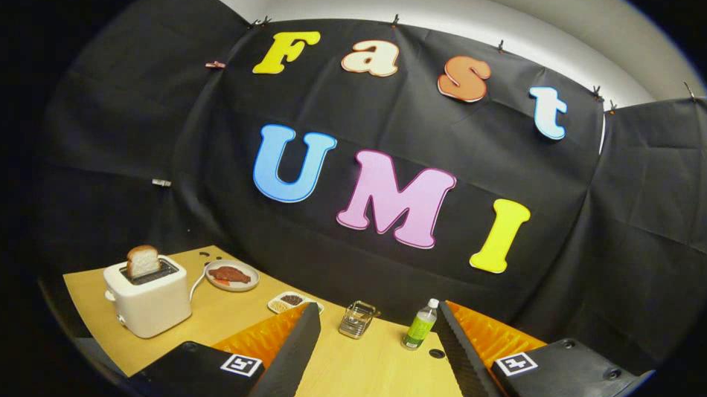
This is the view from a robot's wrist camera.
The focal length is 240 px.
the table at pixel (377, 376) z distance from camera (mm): 434
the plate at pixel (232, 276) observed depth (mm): 754
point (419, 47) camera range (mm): 765
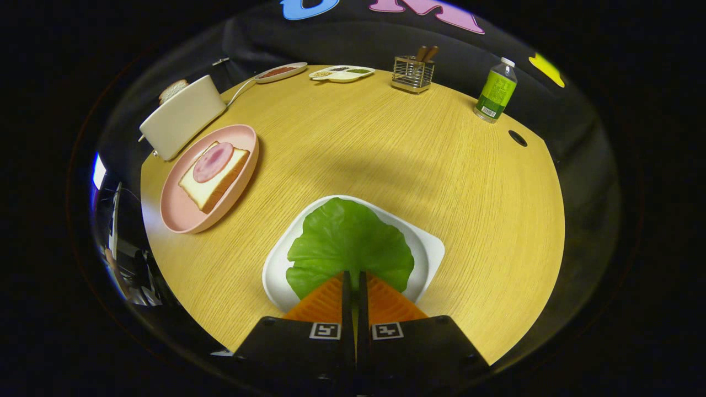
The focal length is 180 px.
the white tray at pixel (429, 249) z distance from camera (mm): 153
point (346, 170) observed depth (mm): 213
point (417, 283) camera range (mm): 141
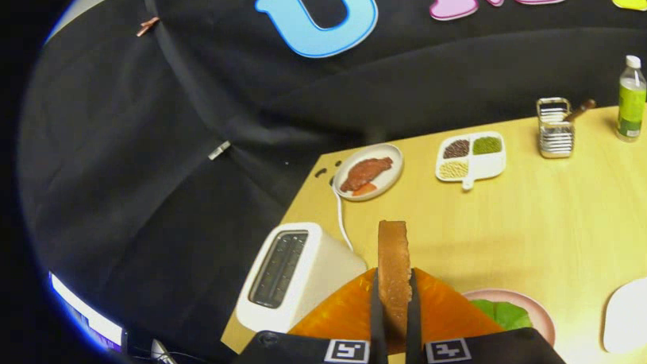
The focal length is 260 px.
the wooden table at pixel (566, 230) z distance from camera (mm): 263
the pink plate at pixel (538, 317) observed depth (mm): 200
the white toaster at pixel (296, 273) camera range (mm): 330
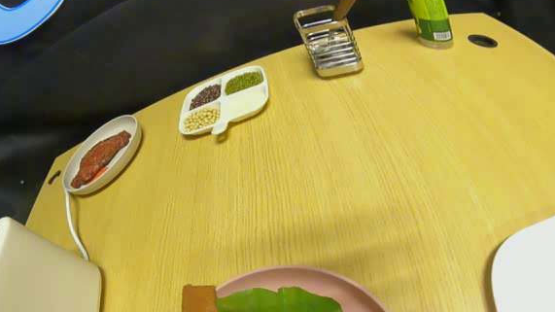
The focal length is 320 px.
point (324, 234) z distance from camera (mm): 281
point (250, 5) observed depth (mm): 562
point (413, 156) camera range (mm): 316
